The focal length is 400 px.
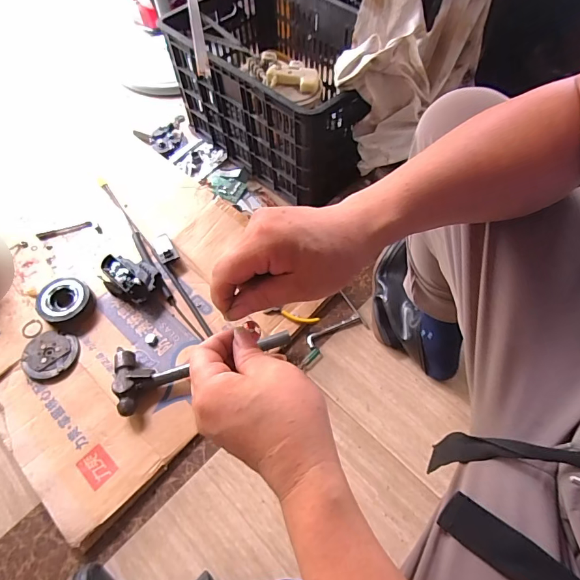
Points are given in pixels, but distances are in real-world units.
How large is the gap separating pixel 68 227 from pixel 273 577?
0.85 metres

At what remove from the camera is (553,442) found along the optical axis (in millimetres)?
335

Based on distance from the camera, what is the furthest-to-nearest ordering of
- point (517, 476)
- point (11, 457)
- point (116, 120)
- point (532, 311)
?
point (116, 120) > point (11, 457) > point (532, 311) > point (517, 476)

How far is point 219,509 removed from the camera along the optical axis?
0.67 m

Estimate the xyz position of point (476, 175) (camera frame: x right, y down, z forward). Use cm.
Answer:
(14.4, -8.9, 31.1)

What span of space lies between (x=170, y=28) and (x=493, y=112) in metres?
0.82

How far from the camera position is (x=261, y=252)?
0.27 metres

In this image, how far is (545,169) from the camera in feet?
1.06

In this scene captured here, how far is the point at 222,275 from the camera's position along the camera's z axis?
0.908 feet

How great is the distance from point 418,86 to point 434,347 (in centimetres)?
52.8

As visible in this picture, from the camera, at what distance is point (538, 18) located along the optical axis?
3.980ft

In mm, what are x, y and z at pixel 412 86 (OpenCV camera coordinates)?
(240, -400, 787)

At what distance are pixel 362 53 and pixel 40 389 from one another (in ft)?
2.83

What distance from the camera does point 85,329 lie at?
0.83m

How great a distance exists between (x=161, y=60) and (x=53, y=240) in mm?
702

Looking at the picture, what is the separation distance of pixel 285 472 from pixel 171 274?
710mm

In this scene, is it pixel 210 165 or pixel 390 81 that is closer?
pixel 390 81

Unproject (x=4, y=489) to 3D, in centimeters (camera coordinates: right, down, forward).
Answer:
(-49.7, 34.9, 70.0)

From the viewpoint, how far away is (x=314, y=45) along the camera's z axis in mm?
1081

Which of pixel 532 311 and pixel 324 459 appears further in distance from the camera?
pixel 532 311

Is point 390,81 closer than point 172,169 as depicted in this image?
Yes

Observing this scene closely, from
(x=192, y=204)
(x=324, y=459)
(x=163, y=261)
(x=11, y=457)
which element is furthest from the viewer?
(x=192, y=204)

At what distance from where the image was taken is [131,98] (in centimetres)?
124.6
